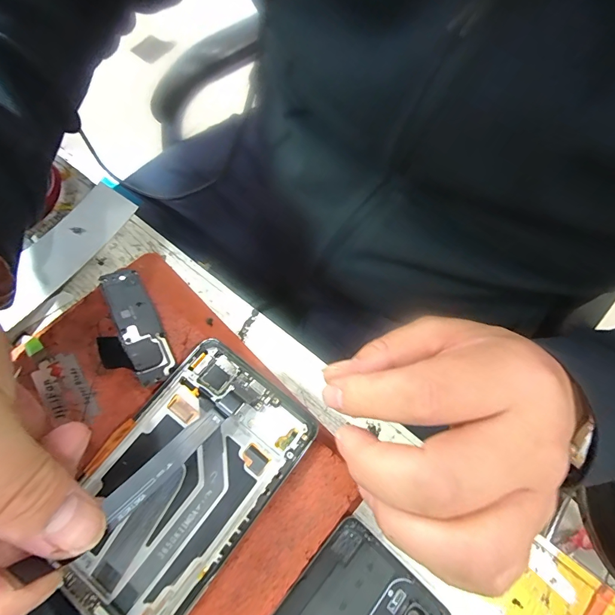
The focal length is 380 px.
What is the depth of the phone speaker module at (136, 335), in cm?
20.0
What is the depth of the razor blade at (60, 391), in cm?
19.0
